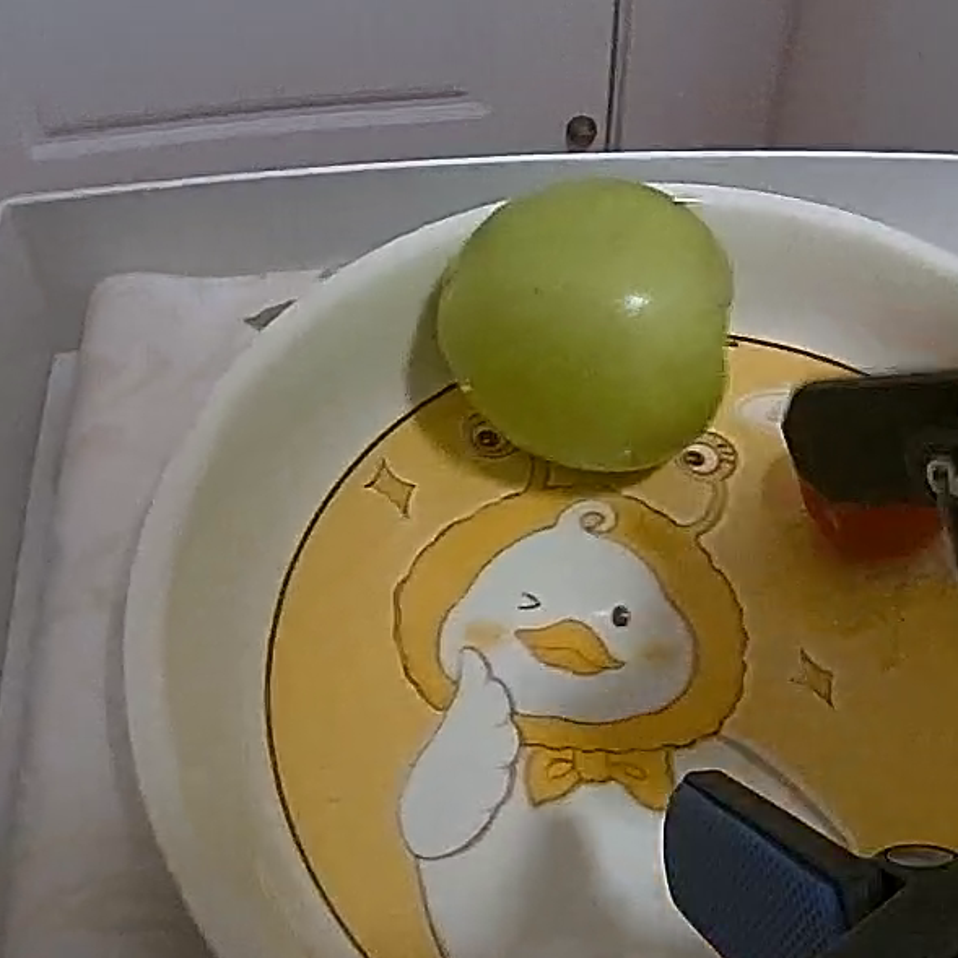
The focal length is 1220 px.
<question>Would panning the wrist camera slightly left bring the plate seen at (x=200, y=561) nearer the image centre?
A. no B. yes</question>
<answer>B. yes</answer>
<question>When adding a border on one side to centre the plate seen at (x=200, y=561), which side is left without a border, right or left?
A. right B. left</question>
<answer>A. right</answer>
